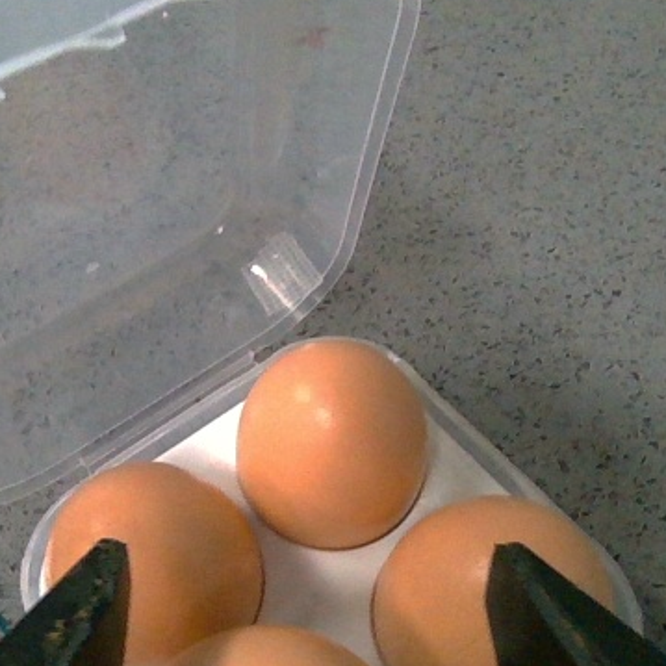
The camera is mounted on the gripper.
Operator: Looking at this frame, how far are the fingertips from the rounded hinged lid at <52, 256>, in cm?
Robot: 17.2 cm
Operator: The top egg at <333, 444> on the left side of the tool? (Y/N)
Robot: N
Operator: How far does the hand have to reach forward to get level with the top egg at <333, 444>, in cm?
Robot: 4.5 cm
